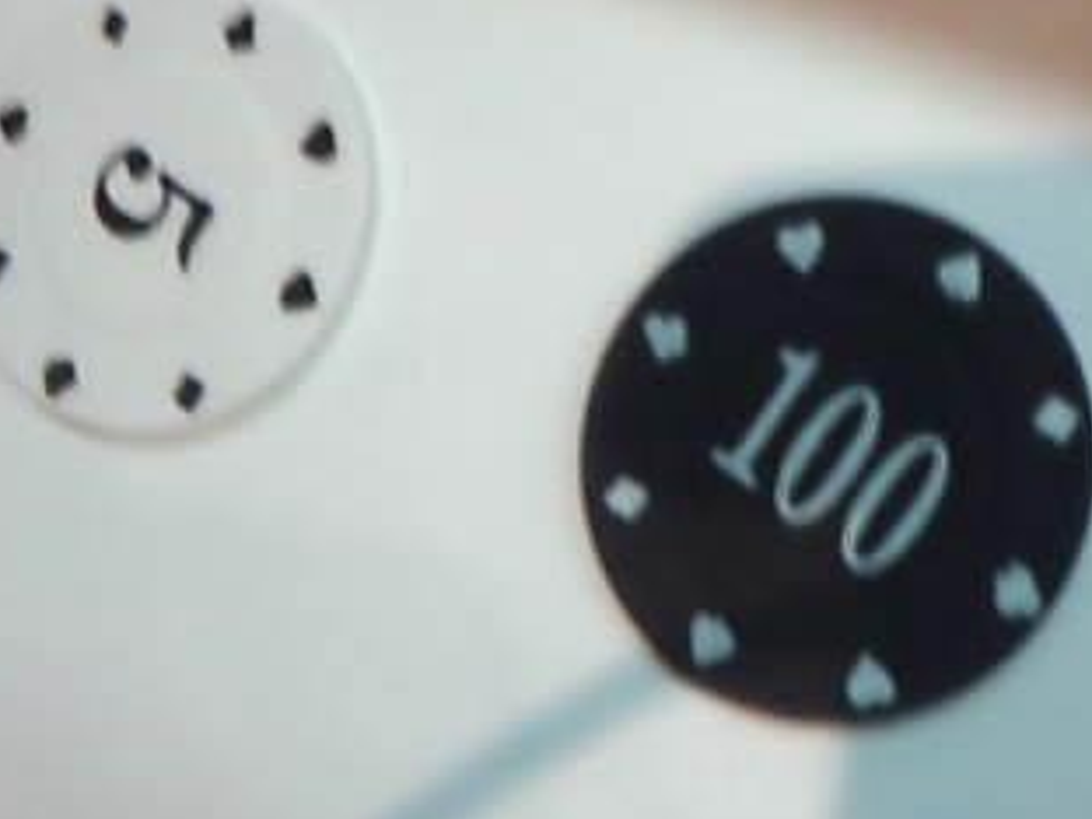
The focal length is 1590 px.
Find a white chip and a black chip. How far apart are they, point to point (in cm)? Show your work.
White chip: pixel (166, 218), depth ≈ 13.4 cm
Black chip: pixel (841, 428), depth ≈ 11.8 cm
Gap in the image plane ≈ 5.8 cm
Depth gap = 13.4 − 11.8 = 1.6 cm
Straight-line distance = √(gap in the image plane² + depth gap²) = √(5.8² + 1.6²) = 6.0 cm
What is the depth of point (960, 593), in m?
0.115
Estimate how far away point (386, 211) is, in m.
0.131
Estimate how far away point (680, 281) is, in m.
0.123
